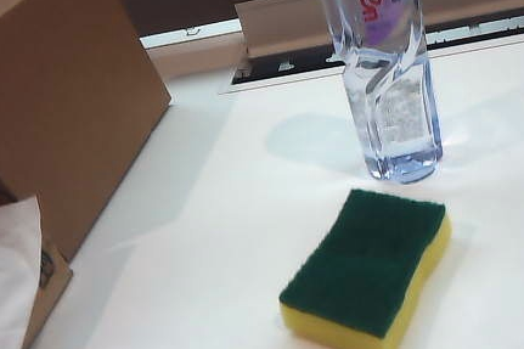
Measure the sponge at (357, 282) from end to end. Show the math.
True size ≈ 10.6 cm
Endpoints: (328, 345), (398, 196)
Size in pixels = sqrt((398 - 328)^2 + (345 - 196)^2) = 165 px
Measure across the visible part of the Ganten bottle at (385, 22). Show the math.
True size ≈ 5.9 cm
Endpoints: (329, 31), (421, 17)
Size in pixels = sqrt((421 - 329)^2 + (31 - 17)^2) = 93 px
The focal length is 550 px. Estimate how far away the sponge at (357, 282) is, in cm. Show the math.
Depth = focal length * true size / size in pixels = 550 * 10.6 / 165 = 35.3 cm
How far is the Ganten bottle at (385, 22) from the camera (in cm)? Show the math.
Depth = focal length * true size / size in pixels = 550 * 5.9 / 93 = 34.9 cm
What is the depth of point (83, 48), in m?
0.483
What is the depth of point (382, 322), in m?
0.295
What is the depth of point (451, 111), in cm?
48.1
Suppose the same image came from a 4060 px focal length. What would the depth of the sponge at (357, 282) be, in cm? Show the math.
Depth = focal length * true size / size in pixels = 4060 * 10.6 / 165 = 260.8 cm
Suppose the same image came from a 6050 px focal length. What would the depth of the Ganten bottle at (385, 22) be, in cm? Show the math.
Depth = focal length * true size / size in pixels = 6050 * 5.9 / 93 = 383.8 cm
